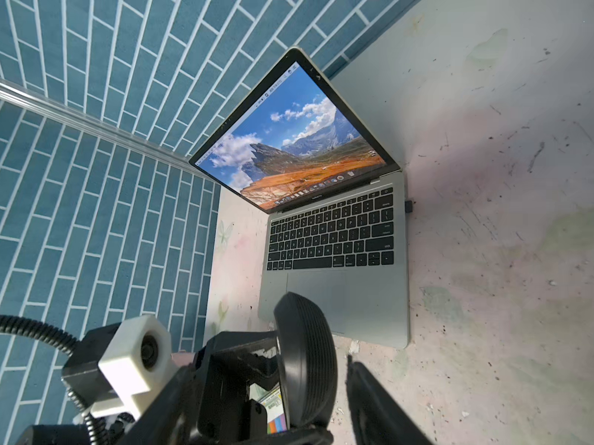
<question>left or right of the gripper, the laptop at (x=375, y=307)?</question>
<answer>right</answer>
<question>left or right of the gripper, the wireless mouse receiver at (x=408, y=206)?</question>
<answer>right</answer>
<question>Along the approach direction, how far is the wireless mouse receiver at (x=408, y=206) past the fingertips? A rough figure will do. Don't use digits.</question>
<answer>ten inches</answer>
